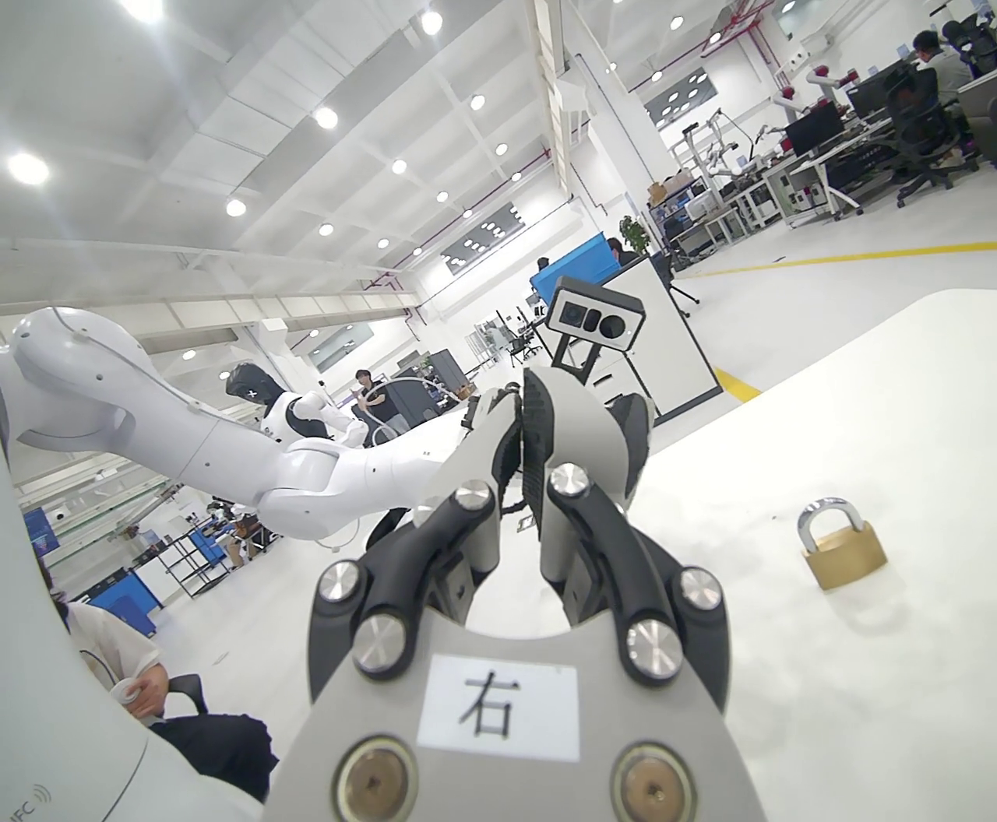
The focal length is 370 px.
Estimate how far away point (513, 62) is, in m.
3.94
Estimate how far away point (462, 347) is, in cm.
569.6
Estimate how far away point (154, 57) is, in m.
2.10
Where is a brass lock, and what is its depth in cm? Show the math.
Location: (840, 548)
Opposite edges: (803, 557), (870, 523)
Size in the image = √((870 - 803)² + (557 - 523)²) = 75 px
Actual size ≈ 4.5 cm
Depth = focal length · actual size / size in the image = 370 · 4.5 / 75 = 22.2 cm
